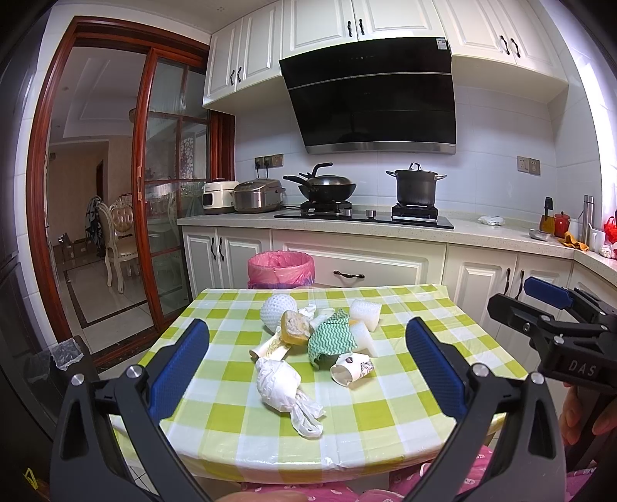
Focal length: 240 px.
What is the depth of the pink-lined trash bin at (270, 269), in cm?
84.7
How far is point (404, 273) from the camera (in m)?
0.825
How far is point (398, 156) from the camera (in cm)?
123.7
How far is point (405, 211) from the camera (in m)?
0.963
